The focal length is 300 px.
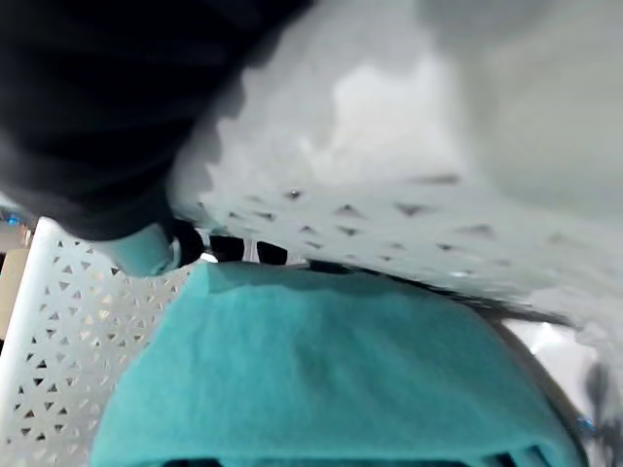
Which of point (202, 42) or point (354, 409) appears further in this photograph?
point (354, 409)

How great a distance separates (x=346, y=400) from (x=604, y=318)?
0.068 metres

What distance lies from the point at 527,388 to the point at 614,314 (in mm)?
33

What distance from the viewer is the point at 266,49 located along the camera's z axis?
4.6 centimetres

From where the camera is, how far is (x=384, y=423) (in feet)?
0.257

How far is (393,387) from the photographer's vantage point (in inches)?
3.29

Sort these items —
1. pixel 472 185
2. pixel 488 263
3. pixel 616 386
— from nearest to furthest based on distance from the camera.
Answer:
pixel 472 185 → pixel 488 263 → pixel 616 386

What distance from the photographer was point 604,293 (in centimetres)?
6.2

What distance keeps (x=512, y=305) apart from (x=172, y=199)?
109 mm

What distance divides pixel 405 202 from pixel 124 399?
97 mm

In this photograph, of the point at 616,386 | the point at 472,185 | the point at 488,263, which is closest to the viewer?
the point at 472,185

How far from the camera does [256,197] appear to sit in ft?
0.204

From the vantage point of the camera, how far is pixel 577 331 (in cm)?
10.6

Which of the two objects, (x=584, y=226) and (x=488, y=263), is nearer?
(x=584, y=226)

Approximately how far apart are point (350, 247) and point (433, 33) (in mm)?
50

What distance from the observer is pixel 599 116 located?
32 mm

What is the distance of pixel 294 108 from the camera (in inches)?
1.87

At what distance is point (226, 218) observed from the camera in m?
0.081

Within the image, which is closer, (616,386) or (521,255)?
(521,255)

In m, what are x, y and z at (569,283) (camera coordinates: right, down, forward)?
(0.056, 0.007, 0.064)

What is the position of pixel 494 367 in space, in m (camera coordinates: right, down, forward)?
(0.057, 0.035, 0.092)

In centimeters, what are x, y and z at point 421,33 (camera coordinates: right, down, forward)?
(1.3, -2.5, 3.5)

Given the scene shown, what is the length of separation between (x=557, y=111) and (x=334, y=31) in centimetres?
2.8
